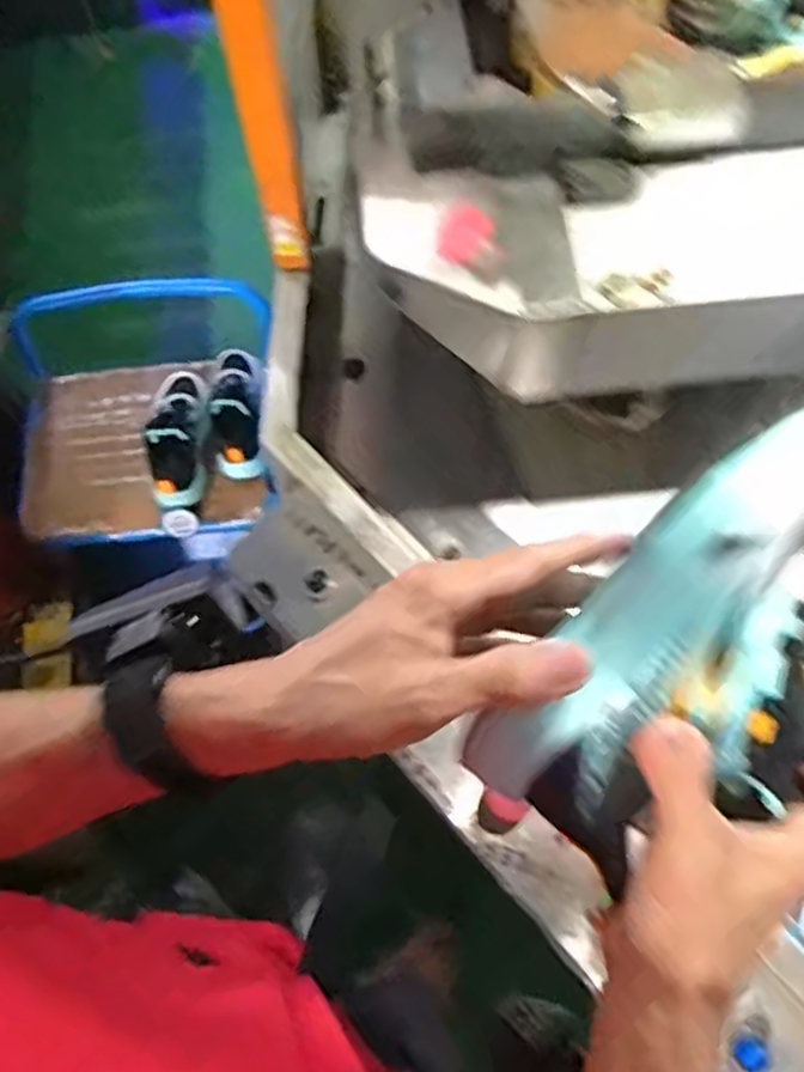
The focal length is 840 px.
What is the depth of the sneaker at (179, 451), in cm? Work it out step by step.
Edges: (174, 373), (174, 510)
True size parallel to the image plane ≈ 18.9 cm
Size in pixels = 510 − 373 = 137 px
Depth = focal length × true size / size in pixels = 840 × 18.9 / 137 = 115.9 cm
